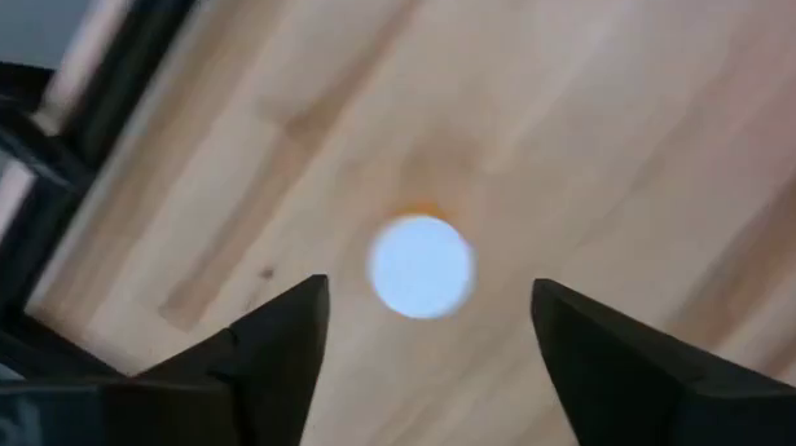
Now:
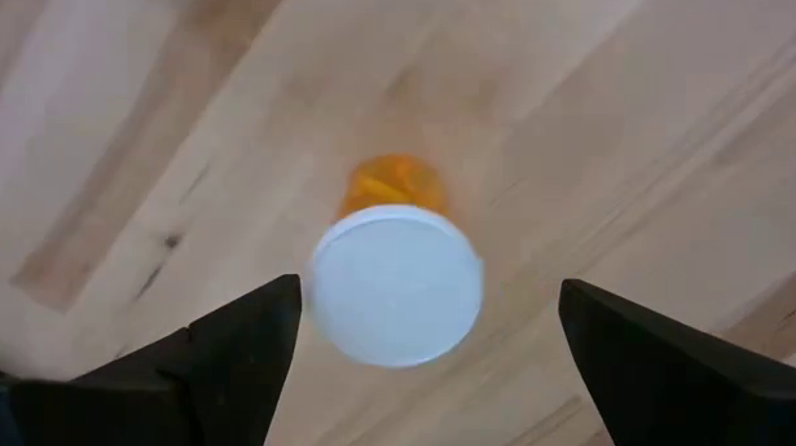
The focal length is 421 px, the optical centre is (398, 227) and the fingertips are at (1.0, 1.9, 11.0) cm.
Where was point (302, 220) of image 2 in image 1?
[355, 255]
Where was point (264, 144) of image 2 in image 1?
[331, 202]
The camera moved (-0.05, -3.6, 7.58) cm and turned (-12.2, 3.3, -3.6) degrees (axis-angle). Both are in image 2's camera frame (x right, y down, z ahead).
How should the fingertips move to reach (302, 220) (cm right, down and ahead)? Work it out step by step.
In image 1: (355, 255)
Lens distortion: small
Corrected for the turn = (355, 255) rotated by (12.2, -3.3, 3.6) degrees = (331, 161)
Shift in y = 161 − 220 = -59 px
Pixels from centre = 161 − 227 = -66 px
Depth = (focal length × move down − pixels from centre × move ahead) / shift = (421 × (-3.6) − (-66) × 7.58) / (-59) = (-1515.6 − (-500.28)) / (-59) = -1015.32 / (-59) = 17.2 cm
Right of the camera = (x − centre x) × depth / focal length = (302 − 398) × 17.2 / 421 = -3.9 cm
Down from the camera = (y − centre y) × depth / focal length = (220 − 227) × 17.2 / 421 = -0.3 cm
From the fingertips = (right, down, depth) − fingertips = (-3.9, -0.3, 17.2) − (1.0, 1.9, 11.0) = (-4.9, -2.2, 6.2) cm
Between the fingers? no
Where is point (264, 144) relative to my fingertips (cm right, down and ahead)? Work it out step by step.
In image 1: (331, 202)
Lens distortion: small
Corrected for the turn = (331, 202) rotated by (12.2, -3.3, 3.6) degrees = (307, 103)
Shift in x = 307 − 264 = 43 px
Pixels from centre = 307 − 398 = -91 px
Depth = (focal length × move right − pixels from centre × move ahead) / shift = (421 × (-0.05) − (-91) × 7.58) / 43 = (-21.05 − (-689.78)) / 43 = 668.73 / 43 = 15.6 cm
Right of the camera = (x − centre x) × depth / focal length = (264 − 398) × 15.6 / 421 = -5.0 cm
Down from the camera = (y − centre y) × depth / focal length = (144 − 227) × 15.6 / 421 = -3.1 cm
From the fingertips = (right, down, depth) − fingertips = (-5.0, -3.1, 15.6) − (1.0, 1.9, 11.0) = (-6.0, -5.0, 4.6) cm
Between the fingers? no
